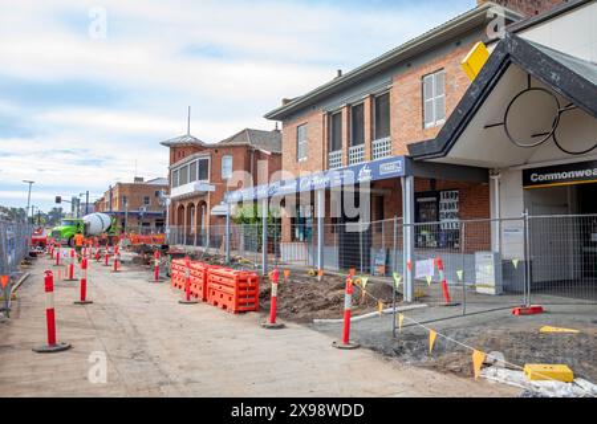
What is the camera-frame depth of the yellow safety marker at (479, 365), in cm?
599.2
